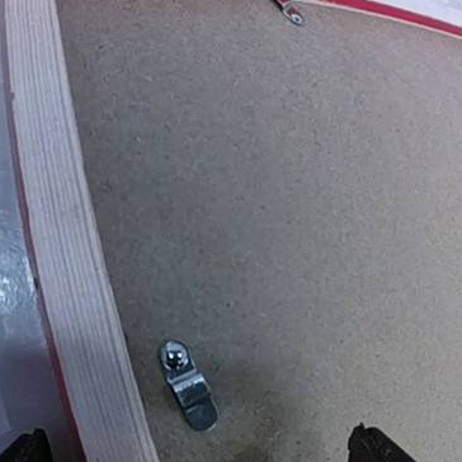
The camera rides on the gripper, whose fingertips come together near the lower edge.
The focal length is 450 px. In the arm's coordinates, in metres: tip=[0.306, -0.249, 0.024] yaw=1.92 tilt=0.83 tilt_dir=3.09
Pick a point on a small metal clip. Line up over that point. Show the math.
Small metal clip: at (189, 387)
Going straight down, the gripper lands at: (183, 451)
Gap right in the image ~ 0.002 m
Gap up in the image ~ 0.016 m
Image right, in the arm's axes = (cos(yaw), sin(yaw)) = (cos(1.92), sin(1.92)) = (-0.342, 0.940)
Image up, in the arm's axes = (-sin(yaw), cos(yaw)) = (-0.940, -0.342)
Move = gap right * image right + gap up * image up = 0.002 * (-0.342, 0.940) + 0.016 * (-0.940, -0.342) = (-0.016, -0.004) m
Goal = tip + move = (0.306, -0.249) + (-0.016, -0.004) = (0.290, -0.253) m
Distance to move = sqrt((-0.016)**2 + (-0.004)**2) = 0.016 m
Lined up before the move (within 0.02 m)? 0.016 < 0.02, so yes
